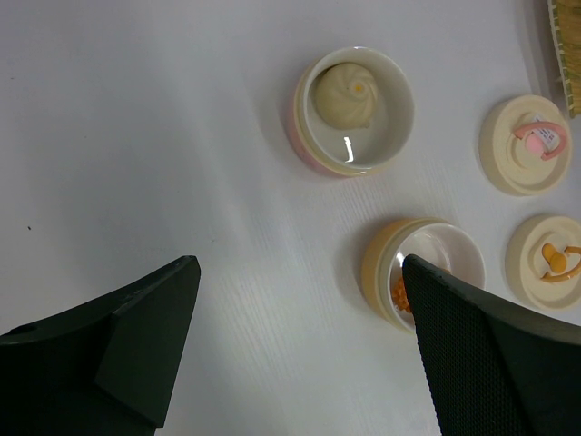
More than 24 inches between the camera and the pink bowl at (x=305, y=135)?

no

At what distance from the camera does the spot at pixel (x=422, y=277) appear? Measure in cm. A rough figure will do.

12

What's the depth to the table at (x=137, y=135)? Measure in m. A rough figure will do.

0.31

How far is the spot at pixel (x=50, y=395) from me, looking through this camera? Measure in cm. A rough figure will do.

7

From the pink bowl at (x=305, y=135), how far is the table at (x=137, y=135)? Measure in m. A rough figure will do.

0.15

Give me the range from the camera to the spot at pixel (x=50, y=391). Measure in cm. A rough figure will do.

7

